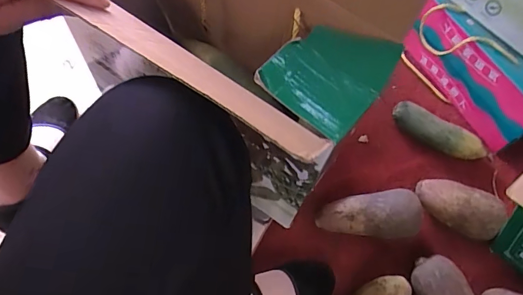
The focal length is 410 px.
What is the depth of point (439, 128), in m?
0.710
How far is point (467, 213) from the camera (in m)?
0.630
